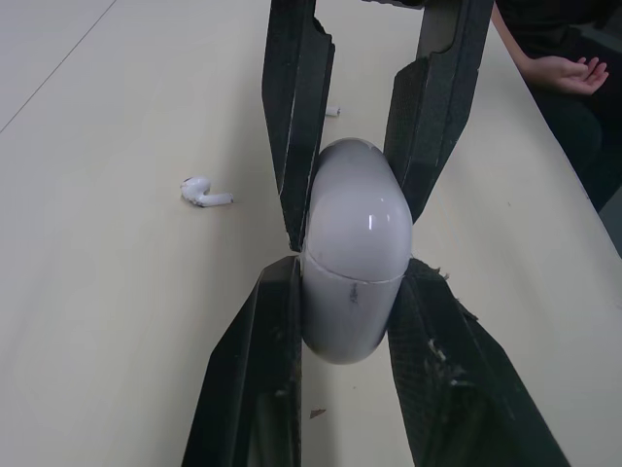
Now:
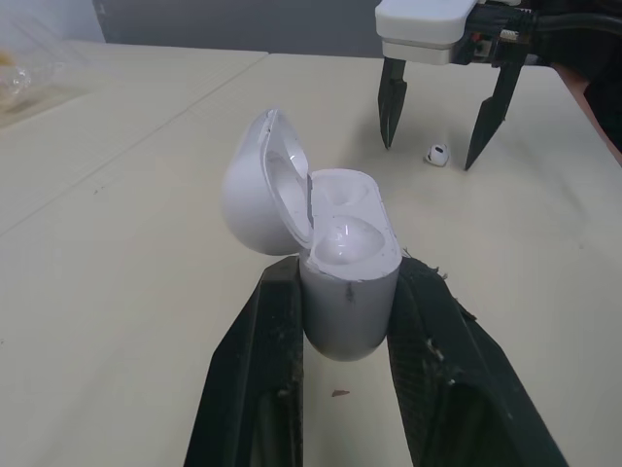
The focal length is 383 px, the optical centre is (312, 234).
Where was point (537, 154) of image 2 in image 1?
hidden
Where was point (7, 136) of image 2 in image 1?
out of view
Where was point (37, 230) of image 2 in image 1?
out of view
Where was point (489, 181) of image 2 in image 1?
hidden
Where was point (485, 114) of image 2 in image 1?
moved
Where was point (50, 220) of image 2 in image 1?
out of view
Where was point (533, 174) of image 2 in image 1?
hidden
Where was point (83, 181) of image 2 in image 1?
out of view
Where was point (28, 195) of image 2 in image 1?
out of view
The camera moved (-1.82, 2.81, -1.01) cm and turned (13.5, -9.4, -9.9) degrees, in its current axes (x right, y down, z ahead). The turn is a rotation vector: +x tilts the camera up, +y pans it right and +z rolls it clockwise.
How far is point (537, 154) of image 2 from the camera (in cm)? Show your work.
Same point in image 1: hidden, so can't triangulate
Depth ≈ 33.2 cm
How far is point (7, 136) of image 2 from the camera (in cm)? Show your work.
Same point in image 1: out of view, so can't triangulate
Depth ≈ 36.5 cm
